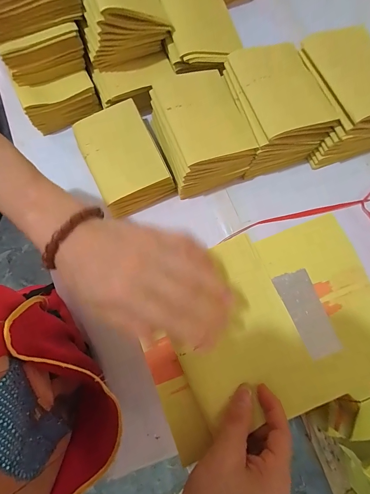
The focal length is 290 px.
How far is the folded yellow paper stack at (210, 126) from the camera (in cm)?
47.9
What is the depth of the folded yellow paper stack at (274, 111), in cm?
47.5
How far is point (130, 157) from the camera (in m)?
0.46
